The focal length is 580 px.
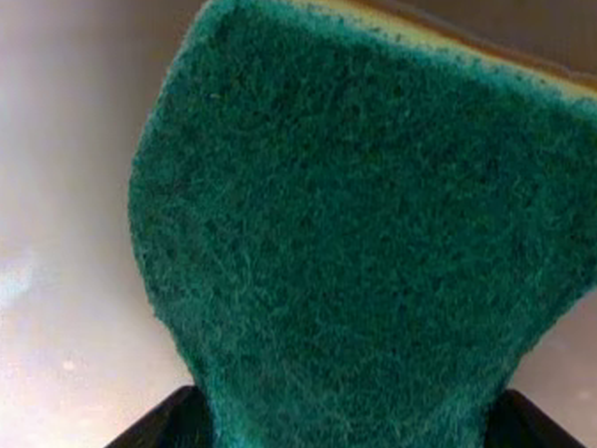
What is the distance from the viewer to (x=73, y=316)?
0.368 feet

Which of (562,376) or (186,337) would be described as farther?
(562,376)

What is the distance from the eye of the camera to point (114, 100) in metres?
0.10

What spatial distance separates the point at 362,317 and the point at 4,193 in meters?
0.07

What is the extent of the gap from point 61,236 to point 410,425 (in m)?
0.07

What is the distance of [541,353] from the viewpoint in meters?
0.10

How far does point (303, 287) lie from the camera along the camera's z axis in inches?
2.89

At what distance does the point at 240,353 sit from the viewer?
0.08m

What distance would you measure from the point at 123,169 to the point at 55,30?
0.02 m

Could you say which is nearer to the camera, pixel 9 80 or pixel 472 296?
pixel 472 296

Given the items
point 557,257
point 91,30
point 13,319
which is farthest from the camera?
point 13,319

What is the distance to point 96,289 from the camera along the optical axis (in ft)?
0.36

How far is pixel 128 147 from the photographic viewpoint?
9.9 centimetres

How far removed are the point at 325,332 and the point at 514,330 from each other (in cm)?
2.4

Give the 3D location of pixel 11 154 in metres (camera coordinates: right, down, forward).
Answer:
(-0.049, -0.012, 0.102)

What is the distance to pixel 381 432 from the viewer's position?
0.261 feet

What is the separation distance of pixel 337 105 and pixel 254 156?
0.47 inches

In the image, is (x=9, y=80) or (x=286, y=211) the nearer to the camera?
(x=286, y=211)

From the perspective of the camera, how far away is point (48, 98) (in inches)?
3.84

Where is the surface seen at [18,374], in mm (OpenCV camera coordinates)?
(-55, 30, 118)

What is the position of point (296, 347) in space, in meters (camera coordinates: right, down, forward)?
(0.000, 0.016, 0.077)

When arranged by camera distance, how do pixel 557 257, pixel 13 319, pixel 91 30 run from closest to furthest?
pixel 557 257
pixel 91 30
pixel 13 319
